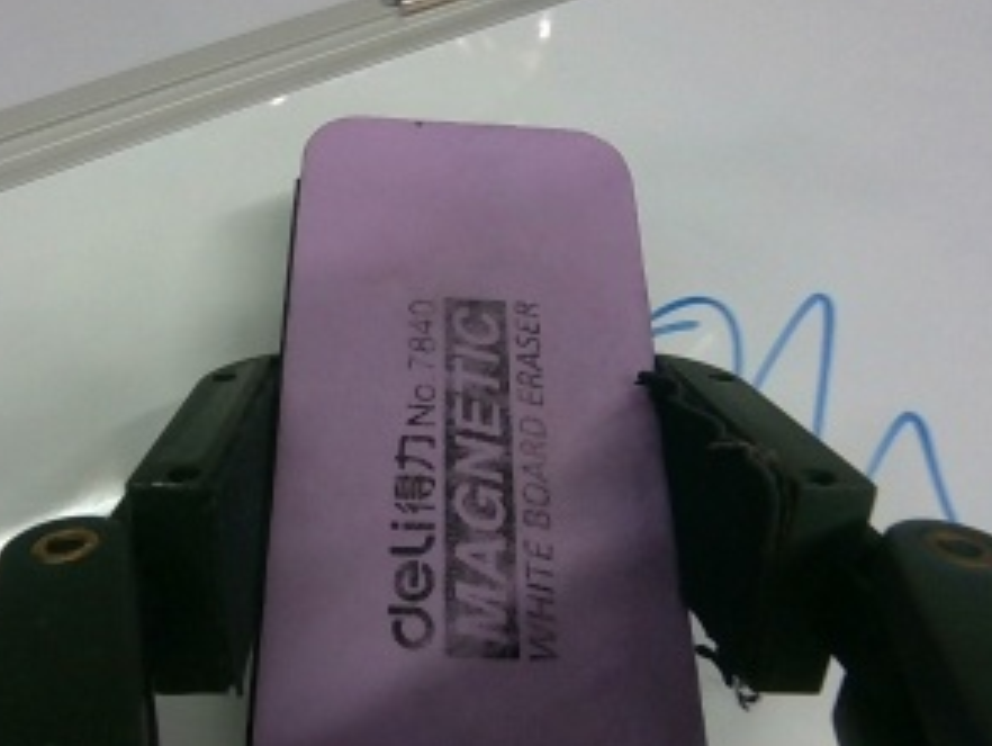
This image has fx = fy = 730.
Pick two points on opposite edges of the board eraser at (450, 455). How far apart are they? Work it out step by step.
Physical size ≈ 4.4 cm
Edges: (278, 455), (659, 455)
Size in the image = 659 - 278 = 381 px
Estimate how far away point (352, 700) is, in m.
0.071
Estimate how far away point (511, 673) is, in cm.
7.3
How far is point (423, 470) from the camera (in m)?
0.081
